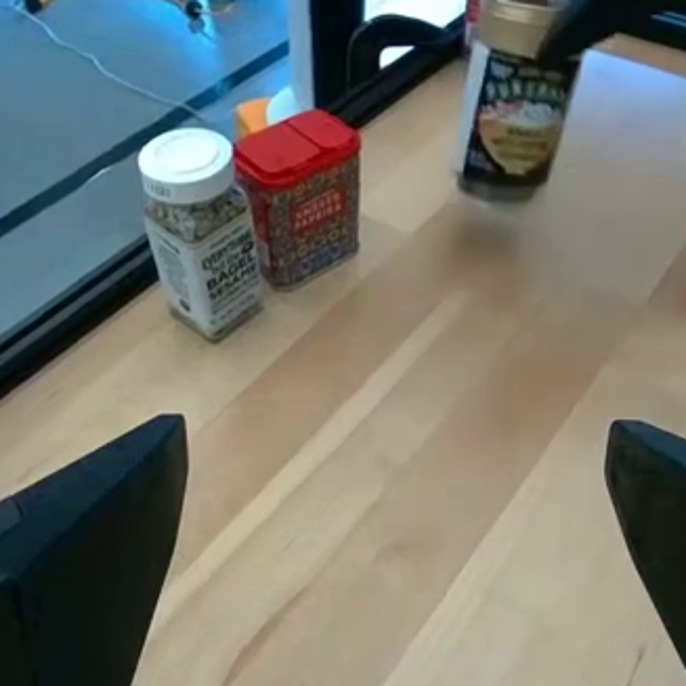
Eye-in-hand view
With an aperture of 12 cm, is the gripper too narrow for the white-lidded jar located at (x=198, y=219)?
nope

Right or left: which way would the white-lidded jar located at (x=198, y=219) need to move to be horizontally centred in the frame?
right

